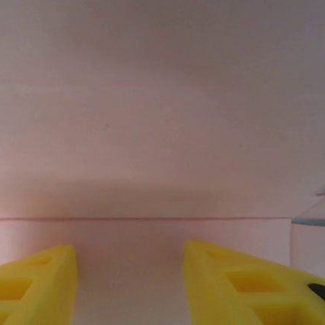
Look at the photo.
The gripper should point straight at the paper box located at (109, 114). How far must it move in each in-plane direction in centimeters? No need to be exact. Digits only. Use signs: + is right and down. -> [+0, -5]
